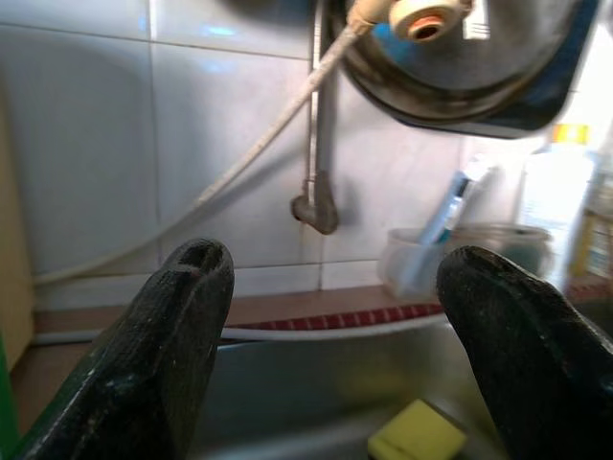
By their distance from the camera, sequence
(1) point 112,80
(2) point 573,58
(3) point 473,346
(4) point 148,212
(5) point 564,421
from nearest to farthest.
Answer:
(5) point 564,421
(3) point 473,346
(1) point 112,80
(4) point 148,212
(2) point 573,58

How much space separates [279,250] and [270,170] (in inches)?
3.83

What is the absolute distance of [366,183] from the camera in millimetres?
475

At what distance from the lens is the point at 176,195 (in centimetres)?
40.6

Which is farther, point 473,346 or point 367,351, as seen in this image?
point 367,351

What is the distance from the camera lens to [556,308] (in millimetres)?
68

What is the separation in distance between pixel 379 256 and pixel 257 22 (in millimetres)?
310

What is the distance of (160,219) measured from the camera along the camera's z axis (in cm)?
40.7

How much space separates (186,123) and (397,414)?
16.34 inches

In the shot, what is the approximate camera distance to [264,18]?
388 mm

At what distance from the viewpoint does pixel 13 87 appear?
337 millimetres

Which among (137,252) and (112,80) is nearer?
(112,80)

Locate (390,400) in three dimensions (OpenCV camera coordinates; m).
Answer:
(0.097, 0.212, 0.469)

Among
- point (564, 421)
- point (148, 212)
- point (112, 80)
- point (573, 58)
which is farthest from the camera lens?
point (573, 58)

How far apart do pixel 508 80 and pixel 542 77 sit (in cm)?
8.0

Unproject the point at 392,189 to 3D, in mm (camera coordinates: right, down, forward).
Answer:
(103, -47, 490)

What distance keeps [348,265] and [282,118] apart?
0.23 meters

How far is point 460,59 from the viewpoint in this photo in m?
0.39

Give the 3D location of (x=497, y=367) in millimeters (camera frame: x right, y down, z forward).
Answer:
(38, 28, 77)

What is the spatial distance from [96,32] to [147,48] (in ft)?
0.14

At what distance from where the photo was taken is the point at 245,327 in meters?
0.40

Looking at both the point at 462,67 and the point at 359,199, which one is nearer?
the point at 462,67

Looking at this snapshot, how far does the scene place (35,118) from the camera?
0.35m
